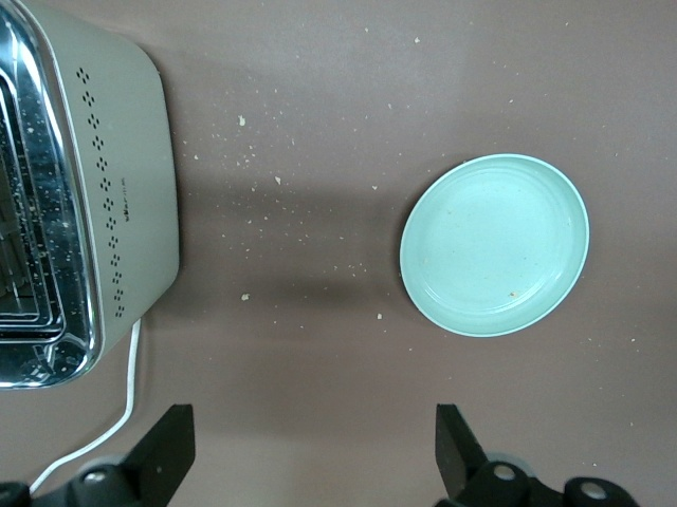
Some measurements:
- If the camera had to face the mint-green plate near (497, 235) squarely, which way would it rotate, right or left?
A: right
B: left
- A
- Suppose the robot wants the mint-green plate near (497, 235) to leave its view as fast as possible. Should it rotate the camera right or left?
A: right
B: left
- B
